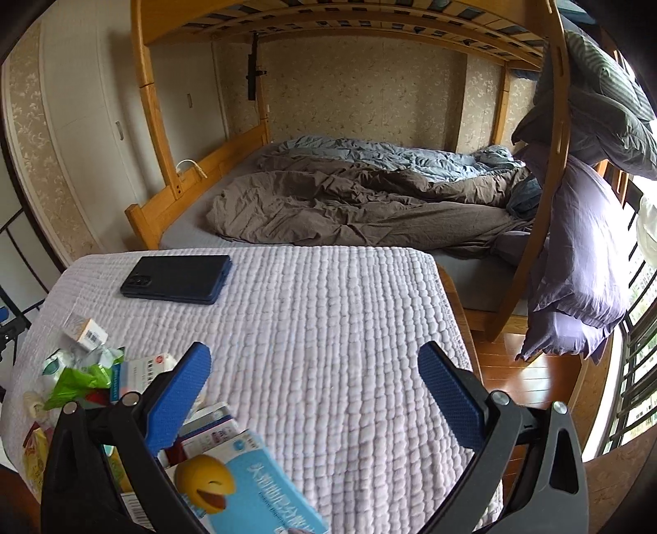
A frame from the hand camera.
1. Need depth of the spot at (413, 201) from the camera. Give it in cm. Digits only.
110.5
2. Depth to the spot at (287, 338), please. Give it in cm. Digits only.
23.5
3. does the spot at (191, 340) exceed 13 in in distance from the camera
No
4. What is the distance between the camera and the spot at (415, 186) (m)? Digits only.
1.103
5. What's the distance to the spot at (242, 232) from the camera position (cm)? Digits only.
99.3
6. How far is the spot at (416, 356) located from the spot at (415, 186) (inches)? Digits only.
43.3
